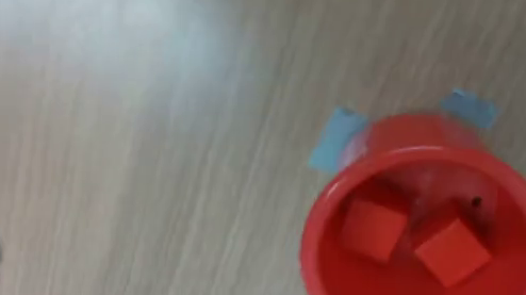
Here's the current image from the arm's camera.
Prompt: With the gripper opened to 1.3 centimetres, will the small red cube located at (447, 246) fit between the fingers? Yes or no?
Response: No

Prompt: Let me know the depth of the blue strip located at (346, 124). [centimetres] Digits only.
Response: 30.4

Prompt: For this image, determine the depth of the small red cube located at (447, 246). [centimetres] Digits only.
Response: 29.3

